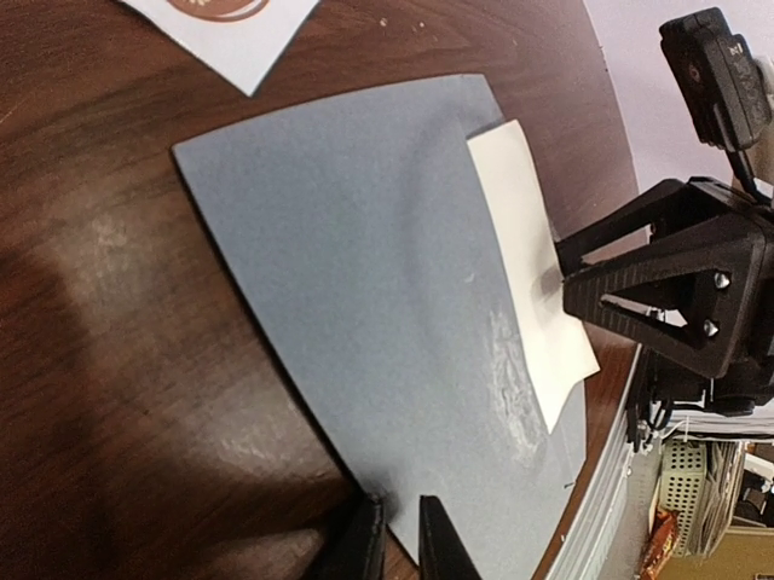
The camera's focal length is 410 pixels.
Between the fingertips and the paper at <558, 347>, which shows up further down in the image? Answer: the fingertips
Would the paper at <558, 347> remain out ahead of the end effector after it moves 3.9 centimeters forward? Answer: yes
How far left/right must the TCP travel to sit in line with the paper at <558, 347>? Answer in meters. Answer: 0.071 meters to the right
